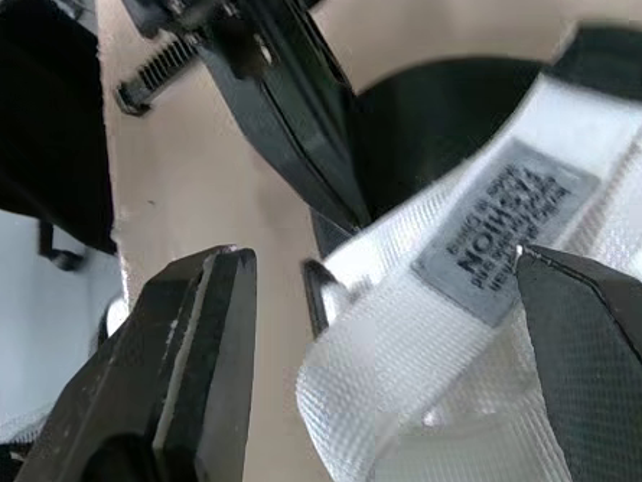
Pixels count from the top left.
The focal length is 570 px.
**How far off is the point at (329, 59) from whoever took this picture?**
about 15.0 cm

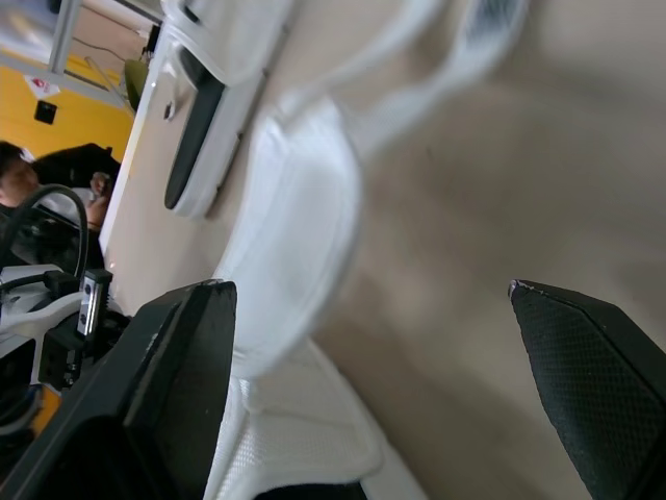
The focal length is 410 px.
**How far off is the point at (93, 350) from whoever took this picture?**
about 24.3 cm

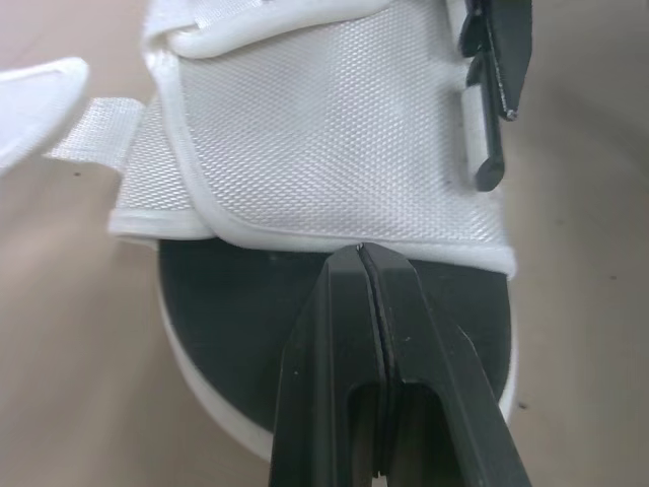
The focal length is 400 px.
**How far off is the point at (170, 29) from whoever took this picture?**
about 12.5 cm

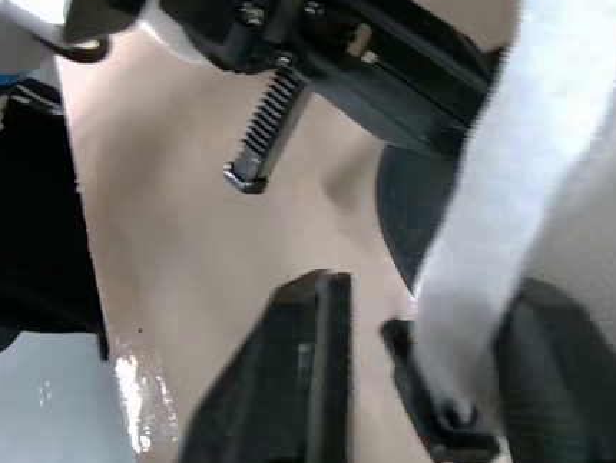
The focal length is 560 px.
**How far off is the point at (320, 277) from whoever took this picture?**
about 8.8 cm

